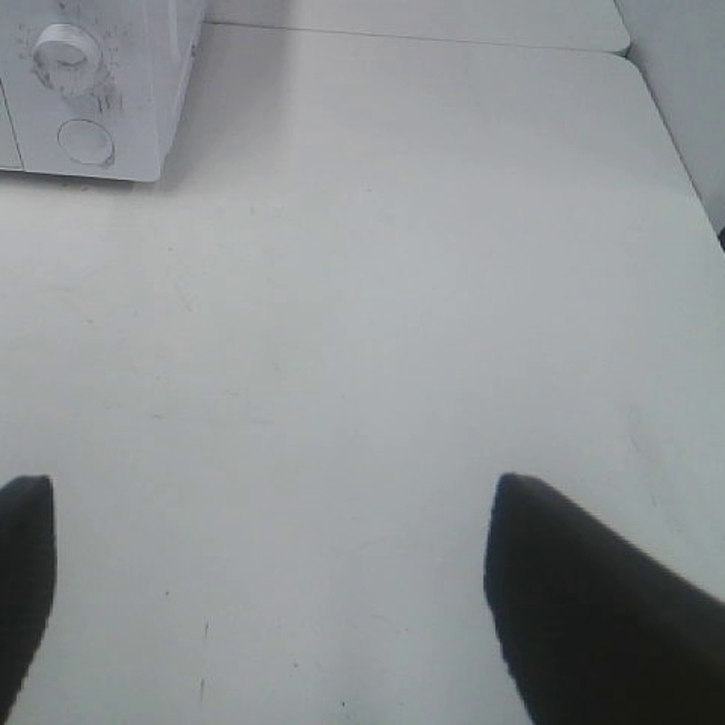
I can touch the round button near (85, 139) with my fingertips by moving 11.4 cm left, 1.5 cm up and 40.6 cm forward.
